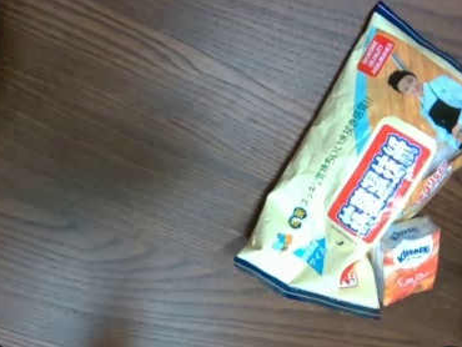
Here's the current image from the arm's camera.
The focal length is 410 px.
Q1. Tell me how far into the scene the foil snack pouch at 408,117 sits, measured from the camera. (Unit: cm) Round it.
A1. around 32 centimeters

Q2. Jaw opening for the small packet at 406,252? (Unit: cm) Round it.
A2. around 5 centimeters

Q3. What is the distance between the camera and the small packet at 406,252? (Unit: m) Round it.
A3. around 0.34 meters

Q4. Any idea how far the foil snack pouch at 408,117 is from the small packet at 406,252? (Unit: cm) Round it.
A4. around 11 centimeters

